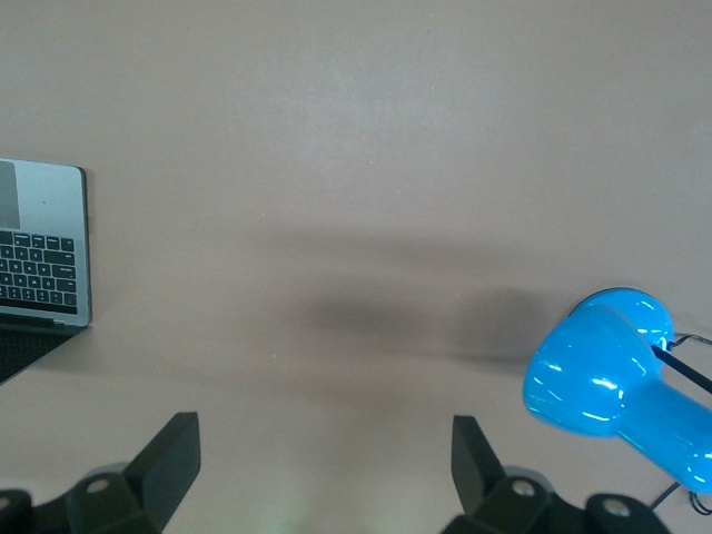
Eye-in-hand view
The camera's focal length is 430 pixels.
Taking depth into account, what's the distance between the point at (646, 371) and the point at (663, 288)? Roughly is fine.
around 297 mm

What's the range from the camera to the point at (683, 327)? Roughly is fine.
around 560 mm

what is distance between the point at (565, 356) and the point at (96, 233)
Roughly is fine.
around 562 mm

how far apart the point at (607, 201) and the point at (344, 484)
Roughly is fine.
around 528 mm

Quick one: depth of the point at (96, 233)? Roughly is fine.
around 556 mm

